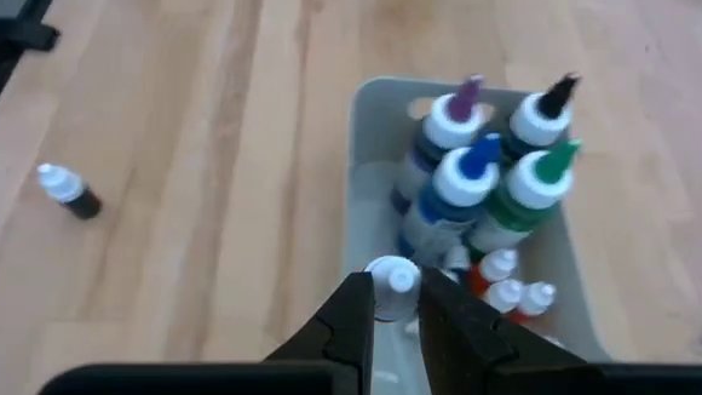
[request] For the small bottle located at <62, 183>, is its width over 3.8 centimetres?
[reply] no
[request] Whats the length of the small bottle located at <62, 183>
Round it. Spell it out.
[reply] four centimetres
